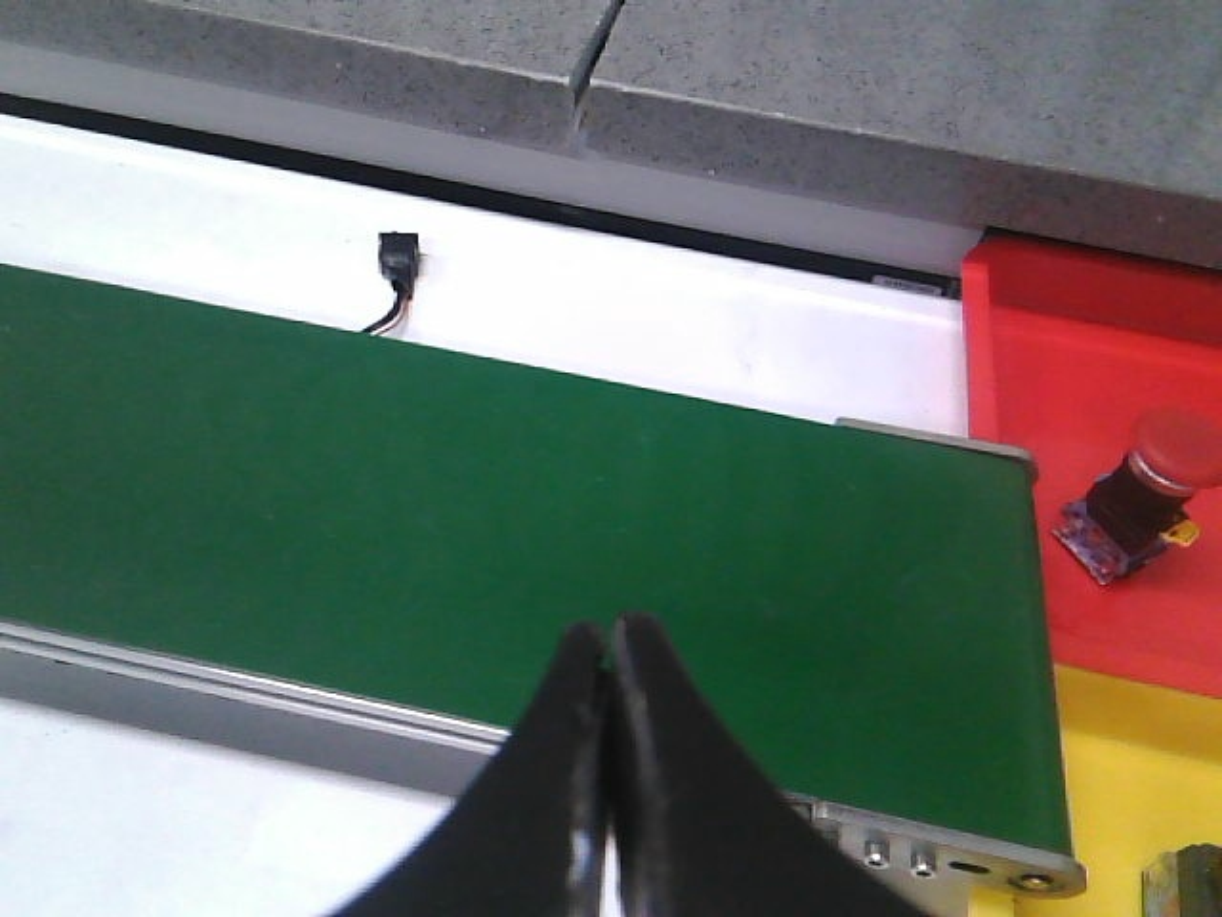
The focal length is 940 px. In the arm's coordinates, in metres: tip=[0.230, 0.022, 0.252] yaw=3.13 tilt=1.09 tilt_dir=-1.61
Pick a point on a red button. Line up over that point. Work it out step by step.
Red button: at (1177, 444)
Where the gripper would land: below the image
Offset right in the image ≈ 0.223 m
Offset up in the image ≈ 0.189 m
Image right, in the arm's axes = (cos(yaw), sin(yaw)) = (cos(3.13), sin(3.13)) = (-1.000, 0.012)
Image up, in the arm's axes = (-sin(yaw), cos(yaw)) = (-0.012, -1.000)
Move = offset right × image right + offset up × image up = 0.223 × (-1.000, 0.012) + 0.189 × (-0.012, -1.000) = (-0.225, -0.186) m
Goal = tip + move = (0.230, 0.022) + (-0.225, -0.186) = (0.005, -0.164) m
Length of the move = √((-0.225)² + (-0.186)²) = 0.292 m
Lined up already (within 0.02 m)? 0.292 ≥ 0.02, so no
